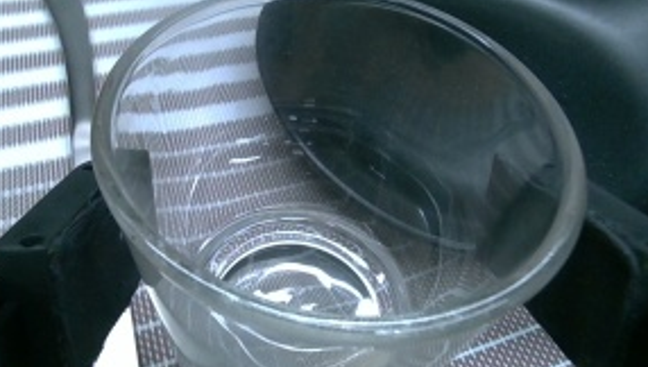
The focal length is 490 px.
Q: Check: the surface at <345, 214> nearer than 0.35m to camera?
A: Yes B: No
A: A
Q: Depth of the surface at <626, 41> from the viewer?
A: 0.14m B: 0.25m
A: B
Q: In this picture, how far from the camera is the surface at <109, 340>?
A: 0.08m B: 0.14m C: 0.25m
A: B
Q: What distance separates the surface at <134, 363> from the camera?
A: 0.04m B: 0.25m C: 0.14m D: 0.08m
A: C
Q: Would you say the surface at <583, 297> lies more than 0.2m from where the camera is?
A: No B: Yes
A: A
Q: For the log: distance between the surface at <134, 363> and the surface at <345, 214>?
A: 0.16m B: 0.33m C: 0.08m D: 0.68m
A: C
